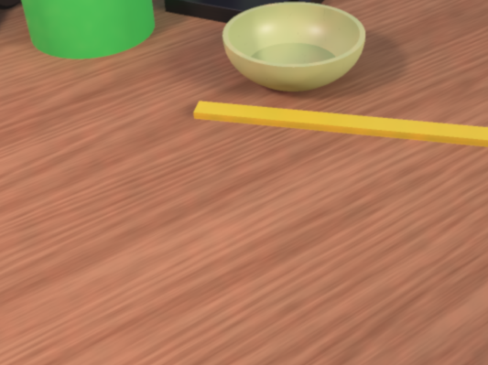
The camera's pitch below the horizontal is 39°.
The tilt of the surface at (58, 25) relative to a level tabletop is 90°.
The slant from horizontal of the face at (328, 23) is 70°.
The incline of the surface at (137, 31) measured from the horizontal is 90°.
